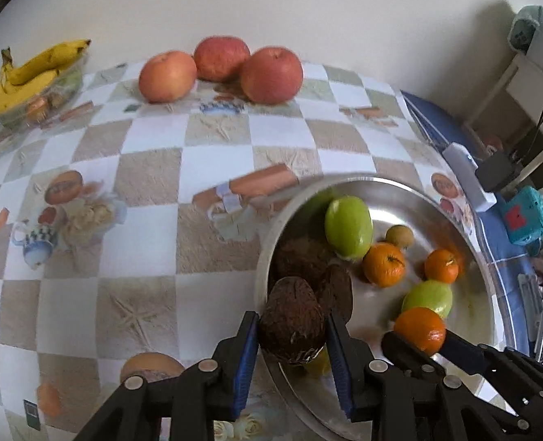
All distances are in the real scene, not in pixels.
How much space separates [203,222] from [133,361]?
121 mm

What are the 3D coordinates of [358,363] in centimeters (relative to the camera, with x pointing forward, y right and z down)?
(7.0, 2.9, 4.7)

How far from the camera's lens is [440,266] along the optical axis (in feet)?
0.620

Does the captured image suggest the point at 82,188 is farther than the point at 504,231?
No

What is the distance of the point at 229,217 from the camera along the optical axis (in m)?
0.205

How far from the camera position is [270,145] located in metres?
0.246

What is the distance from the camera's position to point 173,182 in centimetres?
21.1

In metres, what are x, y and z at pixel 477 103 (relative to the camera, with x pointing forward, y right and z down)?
(0.425, 0.507, -0.323)

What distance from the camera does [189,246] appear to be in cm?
18.7

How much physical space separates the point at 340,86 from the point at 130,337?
429 mm

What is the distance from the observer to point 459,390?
0.047 metres

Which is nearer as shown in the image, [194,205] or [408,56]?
[194,205]

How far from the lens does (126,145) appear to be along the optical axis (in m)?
0.222

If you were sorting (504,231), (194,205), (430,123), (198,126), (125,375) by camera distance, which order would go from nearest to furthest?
(125,375) → (194,205) → (198,126) → (504,231) → (430,123)

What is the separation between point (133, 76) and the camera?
30.8 centimetres

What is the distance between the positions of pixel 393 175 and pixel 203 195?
0.207 m

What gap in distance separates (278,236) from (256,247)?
0.035m

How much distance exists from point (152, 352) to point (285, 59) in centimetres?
31.9

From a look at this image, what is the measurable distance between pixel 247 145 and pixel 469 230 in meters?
0.294

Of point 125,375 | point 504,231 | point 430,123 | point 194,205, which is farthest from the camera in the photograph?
point 430,123

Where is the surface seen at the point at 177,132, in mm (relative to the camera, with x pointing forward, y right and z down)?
(239, -98, -94)

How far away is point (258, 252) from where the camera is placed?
19.4 centimetres
